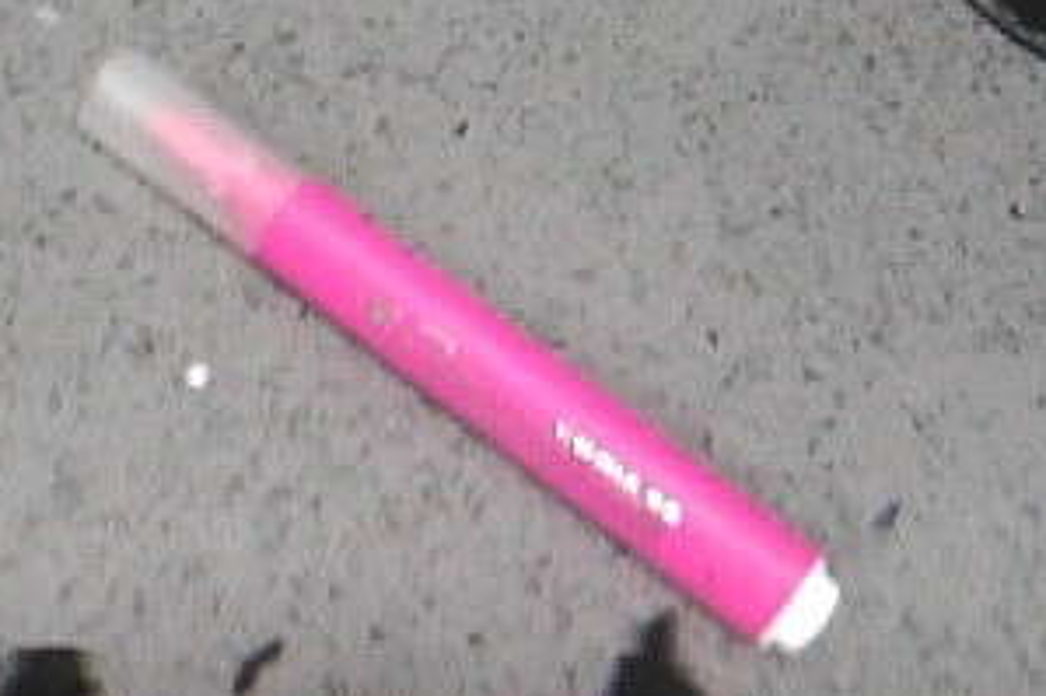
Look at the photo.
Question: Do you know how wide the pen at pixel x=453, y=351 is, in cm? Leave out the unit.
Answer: 1.6

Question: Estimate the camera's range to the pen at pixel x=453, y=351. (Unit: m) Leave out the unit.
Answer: 0.249

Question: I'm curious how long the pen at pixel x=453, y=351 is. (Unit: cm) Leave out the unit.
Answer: 13.4

